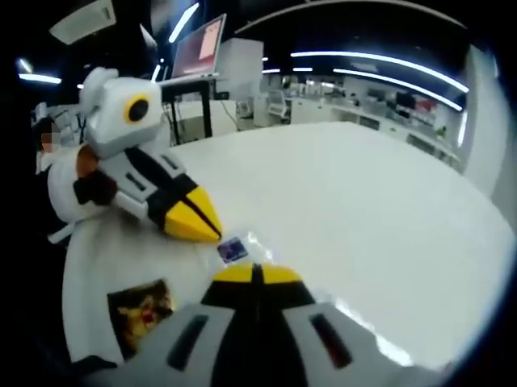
<question>For a two-finger grasp, how wide is the blue label? Write numbers in words.</question>
<answer>One inch.</answer>
<question>What distance is the blue label from the camera at? Write numbers in words.</question>
<answer>Six inches.</answer>
<question>Please give distance of the dark red packet located at (x=144, y=310) from the stand located at (x=205, y=109). Write numbers in words.</question>
<answer>Twenty-nine inches.</answer>
